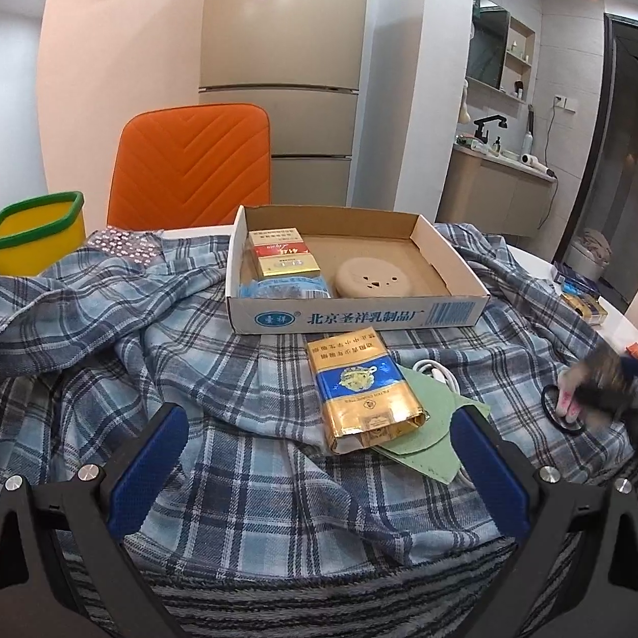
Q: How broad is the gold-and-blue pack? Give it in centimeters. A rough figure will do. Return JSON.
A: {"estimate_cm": 5}
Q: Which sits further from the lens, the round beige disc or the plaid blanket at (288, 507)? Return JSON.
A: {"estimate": "round beige disc"}
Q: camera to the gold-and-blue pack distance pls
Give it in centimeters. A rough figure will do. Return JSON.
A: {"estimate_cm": 17}
